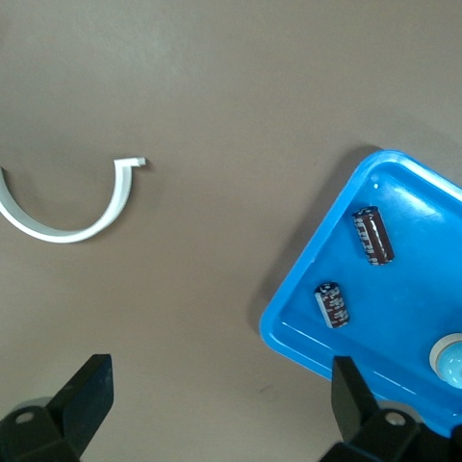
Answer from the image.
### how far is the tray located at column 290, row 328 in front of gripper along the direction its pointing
Approximately 11.5 in.

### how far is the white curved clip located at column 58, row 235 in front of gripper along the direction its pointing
Approximately 10.8 in.

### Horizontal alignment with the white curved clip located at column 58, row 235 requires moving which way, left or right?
My answer: left.

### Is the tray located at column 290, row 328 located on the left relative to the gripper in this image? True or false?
False.

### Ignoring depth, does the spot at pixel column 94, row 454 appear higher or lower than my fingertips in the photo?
In the photo, the spot at pixel column 94, row 454 appears lower than the fingertips.

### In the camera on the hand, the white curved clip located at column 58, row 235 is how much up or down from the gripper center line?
Go 1.5 in up.

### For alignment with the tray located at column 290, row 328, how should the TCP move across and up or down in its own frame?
Go 2.6 in right and 3.1 in down.

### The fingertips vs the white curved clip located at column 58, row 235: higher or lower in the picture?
In the picture, the fingertips appear lower than the white curved clip located at column 58, row 235.

